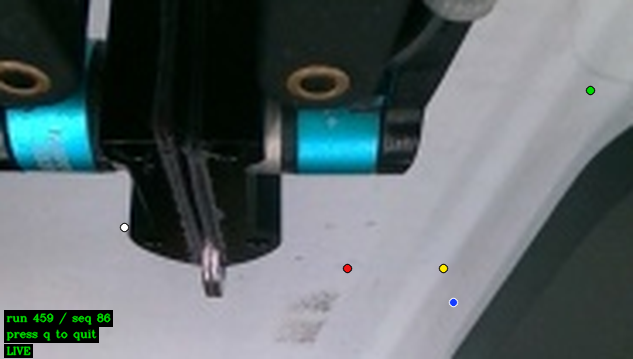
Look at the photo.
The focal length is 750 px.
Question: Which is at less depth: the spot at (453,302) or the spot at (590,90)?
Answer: The spot at (590,90)

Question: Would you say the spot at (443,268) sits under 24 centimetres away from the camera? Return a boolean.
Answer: False

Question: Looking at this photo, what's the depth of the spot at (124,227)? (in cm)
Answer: 35.4 centimetres

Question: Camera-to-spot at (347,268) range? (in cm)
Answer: 37.2 centimetres

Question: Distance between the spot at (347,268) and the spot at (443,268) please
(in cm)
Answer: 4.7 centimetres

